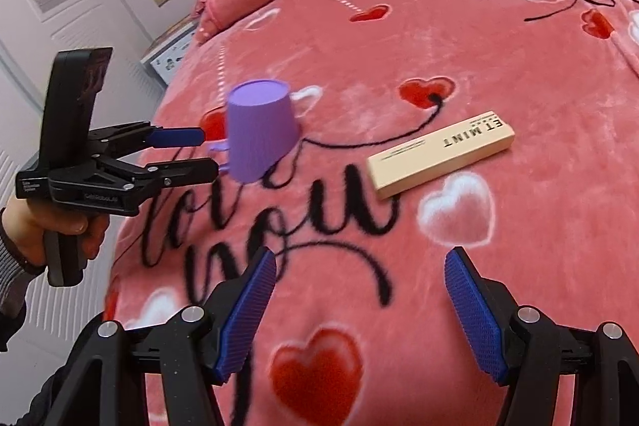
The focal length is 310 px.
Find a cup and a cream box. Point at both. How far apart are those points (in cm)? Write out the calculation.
Cup: at (262, 134), depth: about 23.4 cm
Cream box: at (441, 151), depth: about 18.1 cm
Difference across the image: about 12.5 cm
Depth difference = 23.4 - 18.1 = 5.3 cm
Total distance = sqrt(difference across the image^2 + depth difference^2) = sqrt(12.5^2 + 5.3^2) = 13.6 cm
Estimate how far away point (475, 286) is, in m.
0.091
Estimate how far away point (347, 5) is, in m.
0.443
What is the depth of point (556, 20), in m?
0.253
